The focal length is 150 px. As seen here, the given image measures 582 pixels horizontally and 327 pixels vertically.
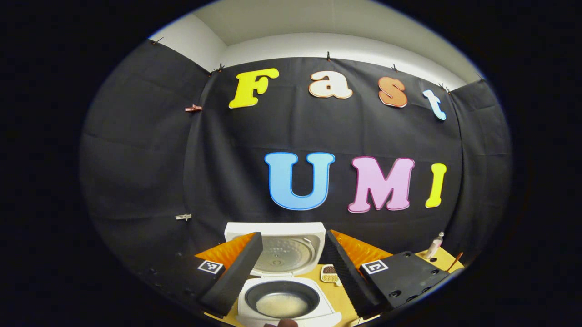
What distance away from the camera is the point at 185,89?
2.054ft

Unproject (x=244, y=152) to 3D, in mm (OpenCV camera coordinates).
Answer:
(-239, -79, 710)

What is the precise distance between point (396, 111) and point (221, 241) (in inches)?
52.39

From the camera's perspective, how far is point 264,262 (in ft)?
0.972

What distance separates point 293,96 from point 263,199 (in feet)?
2.062

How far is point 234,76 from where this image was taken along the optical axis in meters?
0.790

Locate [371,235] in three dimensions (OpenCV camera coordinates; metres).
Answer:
(0.403, 0.401, 0.578)

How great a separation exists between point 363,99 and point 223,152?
0.832m

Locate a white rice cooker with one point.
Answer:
(318, 290)

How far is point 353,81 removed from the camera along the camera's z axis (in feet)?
2.196

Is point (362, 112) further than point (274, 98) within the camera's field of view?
No

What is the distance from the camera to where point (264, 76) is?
75.0 centimetres

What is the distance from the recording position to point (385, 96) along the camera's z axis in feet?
2.043

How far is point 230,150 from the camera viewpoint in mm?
721

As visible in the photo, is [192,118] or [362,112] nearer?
[362,112]

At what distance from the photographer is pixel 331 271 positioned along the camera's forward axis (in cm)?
49.7

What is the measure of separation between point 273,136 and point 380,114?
0.587 meters
